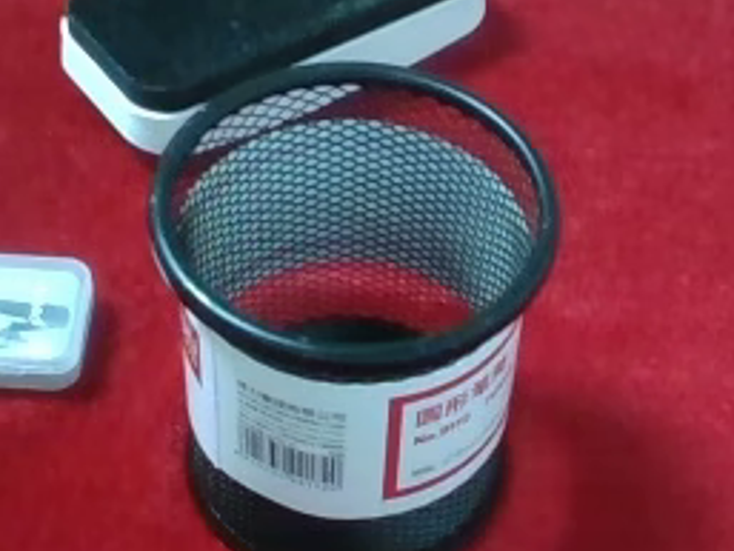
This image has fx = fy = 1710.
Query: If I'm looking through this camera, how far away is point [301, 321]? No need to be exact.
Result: approximately 46 centimetres
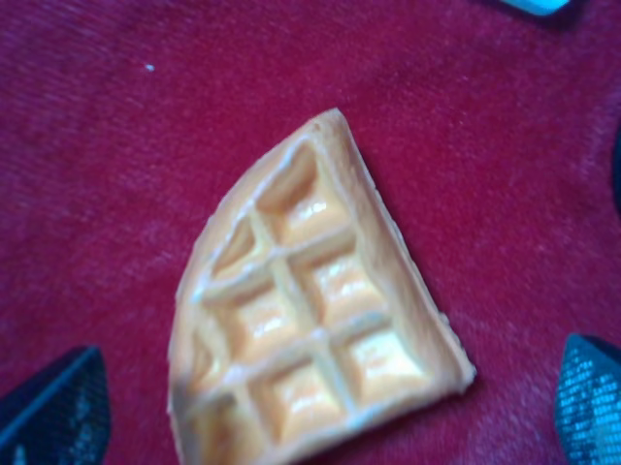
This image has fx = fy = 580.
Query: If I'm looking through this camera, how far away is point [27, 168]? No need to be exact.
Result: approximately 18 centimetres
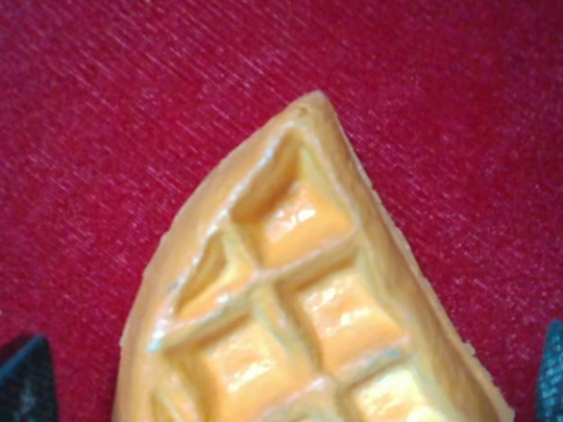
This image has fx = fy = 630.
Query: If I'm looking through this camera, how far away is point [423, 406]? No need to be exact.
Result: approximately 12 centimetres
